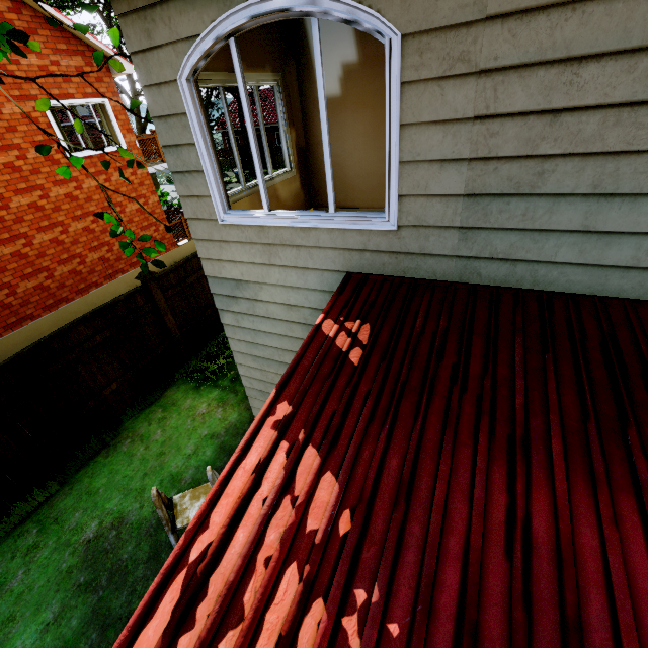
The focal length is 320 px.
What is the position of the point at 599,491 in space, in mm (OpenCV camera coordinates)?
(1323, 804, 1554)

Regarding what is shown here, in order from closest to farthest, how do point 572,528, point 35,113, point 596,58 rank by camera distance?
1. point 572,528
2. point 596,58
3. point 35,113

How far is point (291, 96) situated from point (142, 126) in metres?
22.0

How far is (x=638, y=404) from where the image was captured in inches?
72.9

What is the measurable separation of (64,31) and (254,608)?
13775 mm

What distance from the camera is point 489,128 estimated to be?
2207mm

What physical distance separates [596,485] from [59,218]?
41.5 ft

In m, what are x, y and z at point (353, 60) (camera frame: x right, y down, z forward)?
(0.44, -3.90, 4.79)

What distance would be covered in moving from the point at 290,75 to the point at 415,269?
13.8ft

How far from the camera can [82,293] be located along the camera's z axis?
34.0 feet

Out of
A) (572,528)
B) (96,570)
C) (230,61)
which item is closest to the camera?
(572,528)

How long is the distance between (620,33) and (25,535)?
28.3 feet

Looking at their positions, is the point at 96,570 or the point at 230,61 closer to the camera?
the point at 230,61

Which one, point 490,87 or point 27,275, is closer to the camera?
point 490,87

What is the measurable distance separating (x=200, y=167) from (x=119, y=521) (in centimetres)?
540

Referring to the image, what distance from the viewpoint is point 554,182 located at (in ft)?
7.29

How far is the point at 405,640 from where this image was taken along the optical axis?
130 cm

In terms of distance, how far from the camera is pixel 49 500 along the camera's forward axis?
18.1 feet

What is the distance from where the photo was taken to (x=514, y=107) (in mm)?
2090

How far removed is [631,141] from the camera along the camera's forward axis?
1960 mm

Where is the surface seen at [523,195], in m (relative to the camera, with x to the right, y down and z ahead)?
(1.45, -0.93, 2.34)

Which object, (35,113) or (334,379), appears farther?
(35,113)

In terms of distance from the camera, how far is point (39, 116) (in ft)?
28.7
